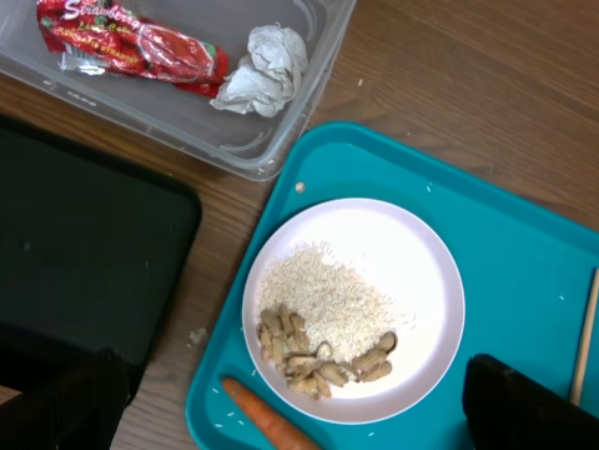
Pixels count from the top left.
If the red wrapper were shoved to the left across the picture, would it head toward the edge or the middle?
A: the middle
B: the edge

B

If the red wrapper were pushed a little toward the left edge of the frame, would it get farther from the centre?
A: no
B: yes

B

